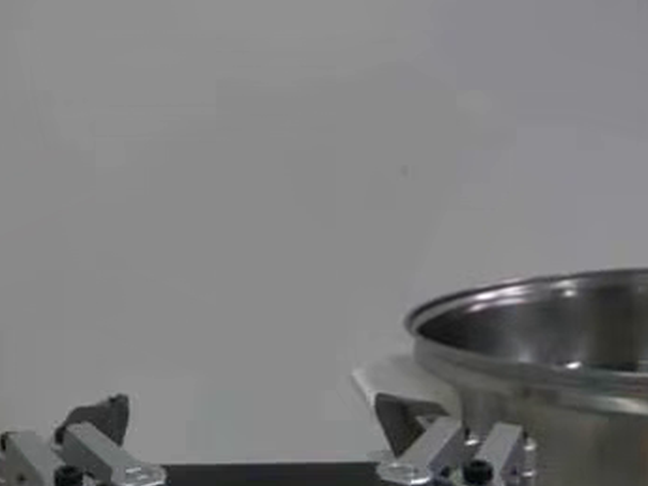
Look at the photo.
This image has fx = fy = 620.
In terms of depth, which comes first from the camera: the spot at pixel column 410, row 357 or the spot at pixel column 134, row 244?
spot at pixel column 410, row 357
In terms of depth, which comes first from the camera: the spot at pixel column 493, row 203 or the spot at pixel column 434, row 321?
spot at pixel column 434, row 321
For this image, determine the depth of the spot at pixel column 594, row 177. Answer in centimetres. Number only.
69.3
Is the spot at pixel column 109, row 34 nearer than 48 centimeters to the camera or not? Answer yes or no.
no
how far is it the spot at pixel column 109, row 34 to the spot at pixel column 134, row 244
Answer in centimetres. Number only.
21.5
